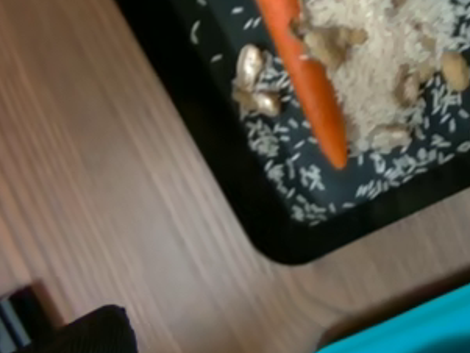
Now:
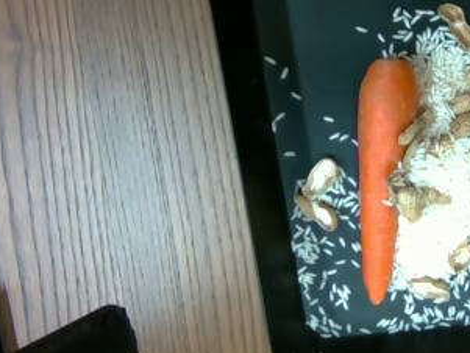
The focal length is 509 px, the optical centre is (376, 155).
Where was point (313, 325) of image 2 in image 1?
[299, 217]
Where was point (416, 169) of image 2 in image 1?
[316, 12]
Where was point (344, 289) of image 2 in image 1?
[313, 170]
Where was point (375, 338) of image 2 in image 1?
[360, 208]
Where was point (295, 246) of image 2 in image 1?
[254, 144]
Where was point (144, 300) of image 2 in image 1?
[149, 246]
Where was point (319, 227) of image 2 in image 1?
[267, 116]
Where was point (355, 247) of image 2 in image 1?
[306, 124]
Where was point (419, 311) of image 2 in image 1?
[391, 166]
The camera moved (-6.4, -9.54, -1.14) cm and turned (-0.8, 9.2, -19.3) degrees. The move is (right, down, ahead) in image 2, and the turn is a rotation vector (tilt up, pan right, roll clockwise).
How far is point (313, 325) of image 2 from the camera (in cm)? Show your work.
Same point in image 1: (299, 217)
Lens distortion: small
Corrected for the turn = (299, 217) rotated by (0.8, -9.2, 19.3) degrees = (198, 168)
Disparity in y = 168 − 325 = -157 px
Pixels from centre = 168 − 155 = 13 px
Depth = (focal length × move down − pixels from centre × move ahead) ÷ disparity = (509 × (-9.54) − 13 × (-1.14)) ÷ (-157) = (-4855.86 − (-14.82)) ÷ (-157) = -4841.04 ÷ (-157) = 30.8 cm
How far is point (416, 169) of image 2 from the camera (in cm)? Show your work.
Same point in image 1: (316, 12)
Lens distortion: small
Corrected for the turn = (316, 12) rotated by (0.8, -9.2, 19.3) degrees = (286, -25)
Disparity in y = -25 − 169 = -194 px
Pixels from centre = -25 − 155 = -180 px
Depth = (focal length × move down − pixels from centre × move ahead) ÷ disparity = (509 × (-9.54) − (-180) × (-1.14)) ÷ (-194) = (-4855.86 − 205.2) ÷ (-194) = -5061.06 ÷ (-194) = 26.1 cm
